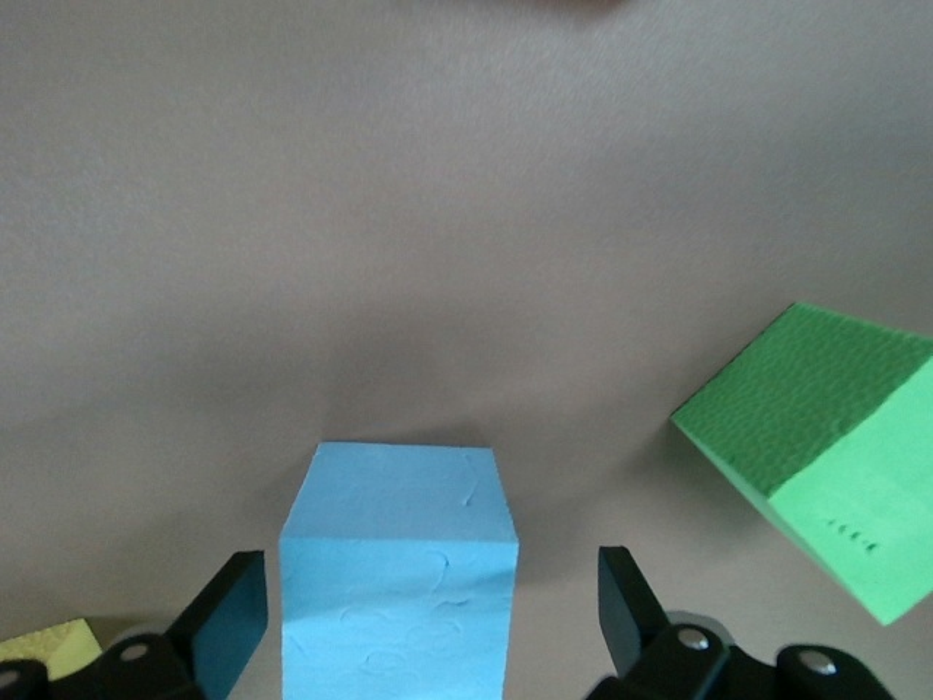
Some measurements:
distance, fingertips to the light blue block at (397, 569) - 2.3 cm
